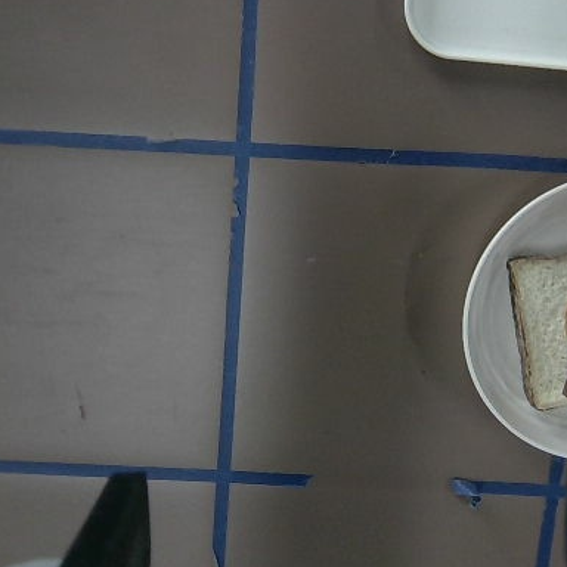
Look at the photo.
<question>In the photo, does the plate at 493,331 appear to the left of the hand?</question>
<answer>no</answer>
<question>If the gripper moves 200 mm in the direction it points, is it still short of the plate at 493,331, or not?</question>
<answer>yes</answer>
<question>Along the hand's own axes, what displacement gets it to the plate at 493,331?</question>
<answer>right 120 mm, down 38 mm, forward 310 mm</answer>
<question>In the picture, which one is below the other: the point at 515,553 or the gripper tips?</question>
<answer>the point at 515,553</answer>
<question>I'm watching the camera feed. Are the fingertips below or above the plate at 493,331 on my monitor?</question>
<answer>below</answer>
